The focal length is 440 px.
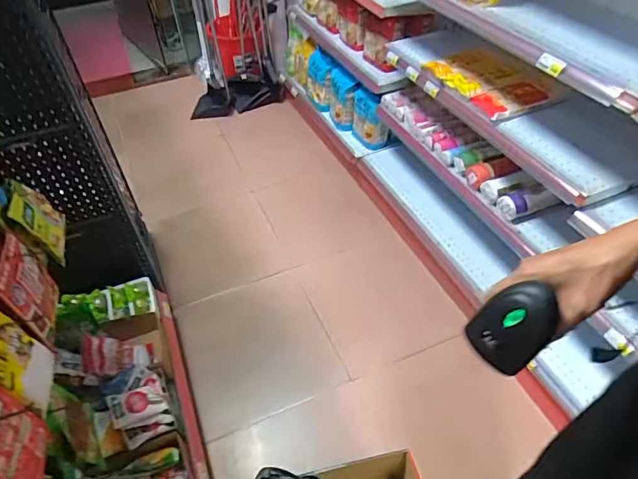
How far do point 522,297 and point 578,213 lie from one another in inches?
30.81

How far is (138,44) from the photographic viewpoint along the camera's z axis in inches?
99.63

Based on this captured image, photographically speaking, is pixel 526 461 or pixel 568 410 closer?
pixel 568 410

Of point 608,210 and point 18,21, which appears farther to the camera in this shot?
point 608,210

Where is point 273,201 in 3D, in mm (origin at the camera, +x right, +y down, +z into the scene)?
(-194, -162, 1852)

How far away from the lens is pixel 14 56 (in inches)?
34.89

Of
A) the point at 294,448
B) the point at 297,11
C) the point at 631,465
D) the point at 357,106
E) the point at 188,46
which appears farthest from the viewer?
the point at 188,46

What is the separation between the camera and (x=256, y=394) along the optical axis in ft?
4.319

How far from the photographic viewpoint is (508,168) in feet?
4.707

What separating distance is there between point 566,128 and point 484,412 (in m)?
0.898

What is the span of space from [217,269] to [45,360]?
98.7 cm

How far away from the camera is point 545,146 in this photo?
118.7cm

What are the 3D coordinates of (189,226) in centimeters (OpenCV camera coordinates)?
(-52.8, -5.3, 176.4)

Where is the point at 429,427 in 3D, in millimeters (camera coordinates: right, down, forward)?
(346, 593, 1394)

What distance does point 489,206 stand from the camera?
4.584ft

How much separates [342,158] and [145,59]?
1.465 meters

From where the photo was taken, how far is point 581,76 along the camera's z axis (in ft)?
3.219

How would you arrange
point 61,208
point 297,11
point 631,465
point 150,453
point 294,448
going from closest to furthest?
point 631,465 < point 150,453 < point 61,208 < point 294,448 < point 297,11

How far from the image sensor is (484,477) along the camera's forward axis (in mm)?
1335

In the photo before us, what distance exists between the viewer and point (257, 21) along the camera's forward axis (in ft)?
7.148

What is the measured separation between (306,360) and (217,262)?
0.588 metres

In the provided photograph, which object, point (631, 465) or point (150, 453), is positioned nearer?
point (631, 465)

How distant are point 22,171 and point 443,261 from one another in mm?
1311
